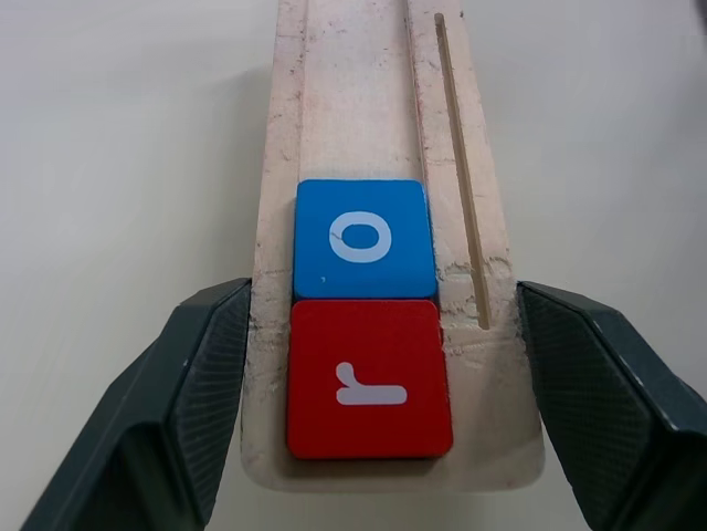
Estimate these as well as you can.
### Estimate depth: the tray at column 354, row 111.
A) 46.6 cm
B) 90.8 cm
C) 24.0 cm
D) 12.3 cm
D

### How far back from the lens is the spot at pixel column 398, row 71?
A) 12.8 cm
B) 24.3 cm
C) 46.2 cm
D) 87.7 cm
A

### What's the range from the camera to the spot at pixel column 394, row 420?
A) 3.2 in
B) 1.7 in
A

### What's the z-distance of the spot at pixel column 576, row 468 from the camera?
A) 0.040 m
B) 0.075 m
B

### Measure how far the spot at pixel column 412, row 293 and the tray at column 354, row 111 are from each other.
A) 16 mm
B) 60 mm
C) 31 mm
B

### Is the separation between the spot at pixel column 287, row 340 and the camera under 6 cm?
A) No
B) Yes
A

